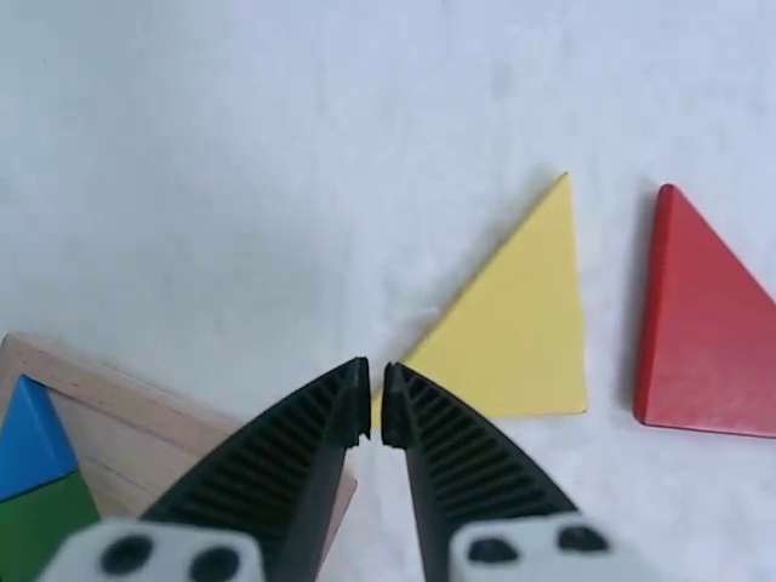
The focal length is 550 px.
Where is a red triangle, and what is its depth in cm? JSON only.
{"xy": [703, 329], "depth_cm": 15.5}
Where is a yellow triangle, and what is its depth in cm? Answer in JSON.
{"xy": [521, 329], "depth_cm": 16.4}
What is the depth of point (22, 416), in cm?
18.0
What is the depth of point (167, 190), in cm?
18.2
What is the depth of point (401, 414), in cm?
11.4
